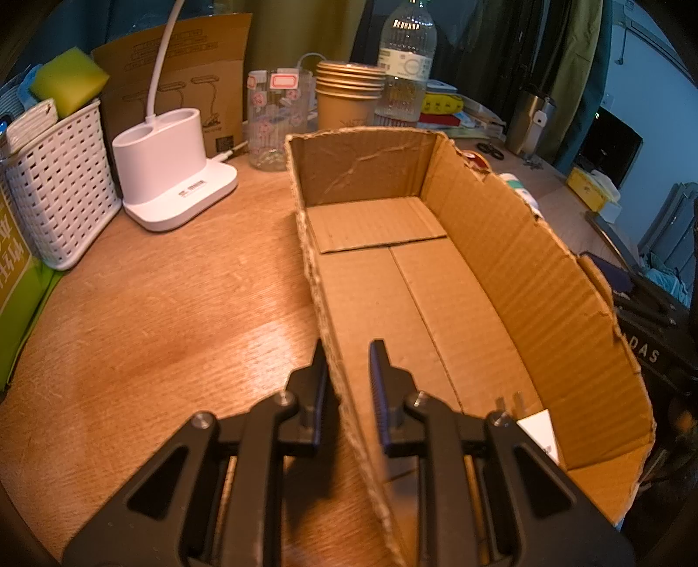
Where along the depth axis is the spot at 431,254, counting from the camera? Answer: The depth is 7.4in.
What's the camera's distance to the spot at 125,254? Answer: 6.1in from the camera.
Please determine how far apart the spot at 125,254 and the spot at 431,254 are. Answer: About 9.3in, straight-line.
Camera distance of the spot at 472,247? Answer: 7.0in.
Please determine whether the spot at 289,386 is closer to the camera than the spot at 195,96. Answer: yes
